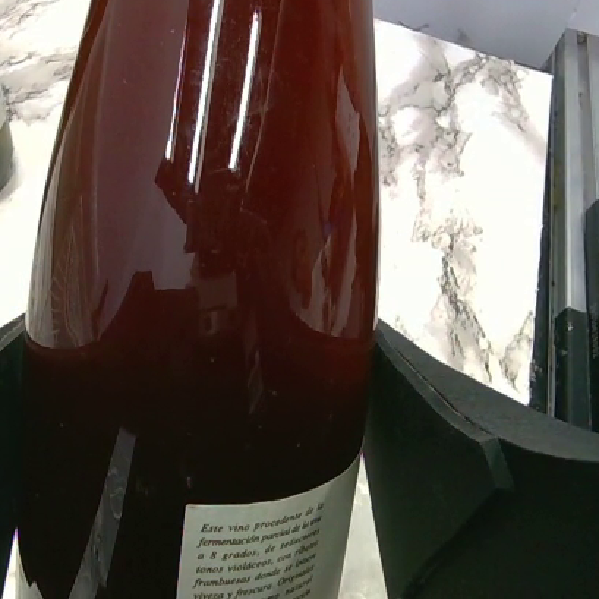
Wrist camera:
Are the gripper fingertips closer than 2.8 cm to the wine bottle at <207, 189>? nope
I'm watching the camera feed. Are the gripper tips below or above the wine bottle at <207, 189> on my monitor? below
